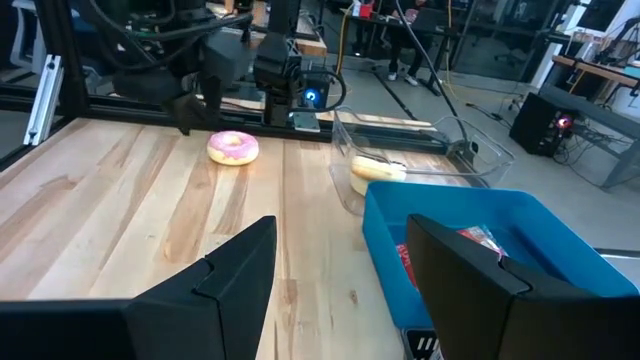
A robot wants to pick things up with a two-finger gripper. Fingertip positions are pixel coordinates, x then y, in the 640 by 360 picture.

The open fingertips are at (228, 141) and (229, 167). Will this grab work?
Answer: Yes

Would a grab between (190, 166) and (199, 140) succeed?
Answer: No

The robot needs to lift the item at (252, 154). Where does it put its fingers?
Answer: [[205, 152], [260, 155]]

